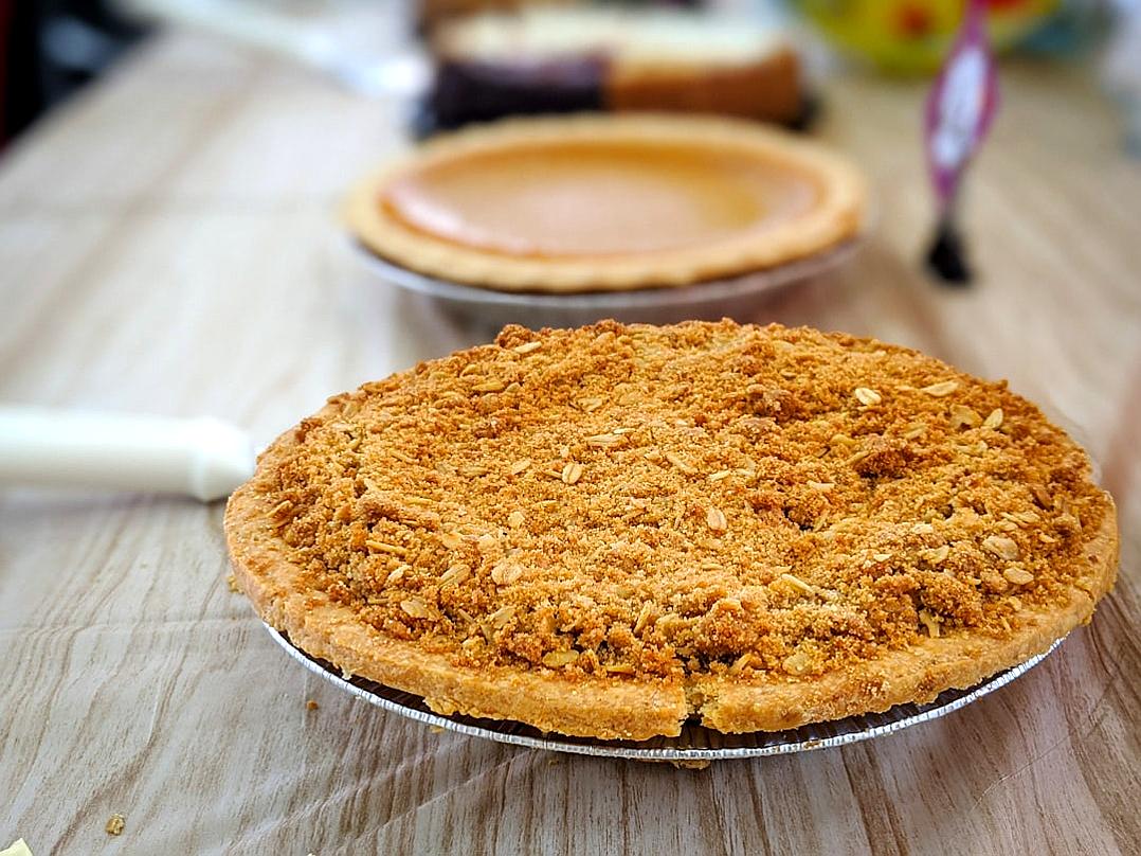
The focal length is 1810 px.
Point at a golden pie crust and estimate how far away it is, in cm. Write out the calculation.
Position in the image: (677, 527)
Edge pixels: (225, 533), (1116, 527)
Span in the image = √((1116 − 225)² + (533 − 527)²) = 891 px
True span ≈ 25.8 cm
Depth = focal length × true span ÷ span in the image = 1810 × 25.8 ÷ 891 = 52.4 cm
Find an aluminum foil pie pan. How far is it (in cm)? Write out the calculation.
Position in the image: (688, 738)
Edge pixels: (272, 636), (1036, 664)
Span in the image = √((1036 − 272)² + (664 − 636)²) = 765 px
True span ≈ 20.3 cm
Depth = focal length × true span ÷ span in the image = 1810 × 20.3 ÷ 765 = 48.0 cm
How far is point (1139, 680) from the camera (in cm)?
54.4
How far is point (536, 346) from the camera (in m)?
0.596
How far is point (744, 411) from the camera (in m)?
0.570
